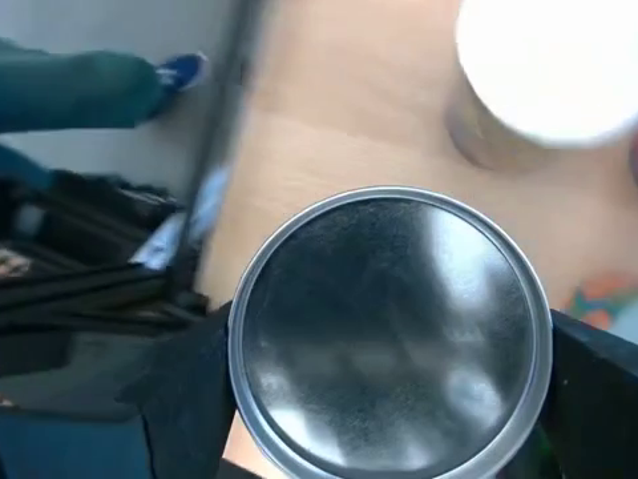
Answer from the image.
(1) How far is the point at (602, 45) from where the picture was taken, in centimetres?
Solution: 12.1
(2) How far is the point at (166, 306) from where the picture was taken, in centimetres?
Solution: 25.1
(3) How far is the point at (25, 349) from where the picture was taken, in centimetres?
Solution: 18.6
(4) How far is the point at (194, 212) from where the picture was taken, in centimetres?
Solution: 26.3
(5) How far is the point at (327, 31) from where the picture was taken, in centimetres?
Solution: 24.3
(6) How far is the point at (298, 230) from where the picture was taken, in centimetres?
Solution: 9.4
